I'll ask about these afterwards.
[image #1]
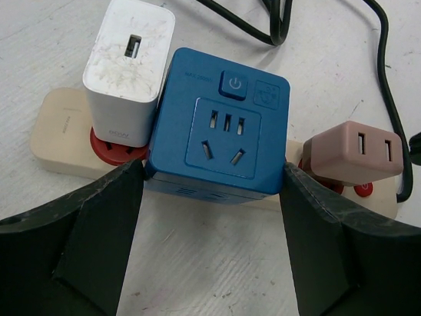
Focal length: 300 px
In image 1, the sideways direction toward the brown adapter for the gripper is right.
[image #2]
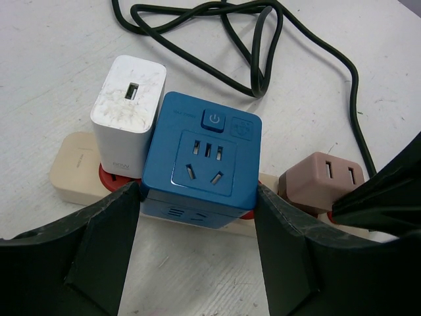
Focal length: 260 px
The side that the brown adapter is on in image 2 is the right.
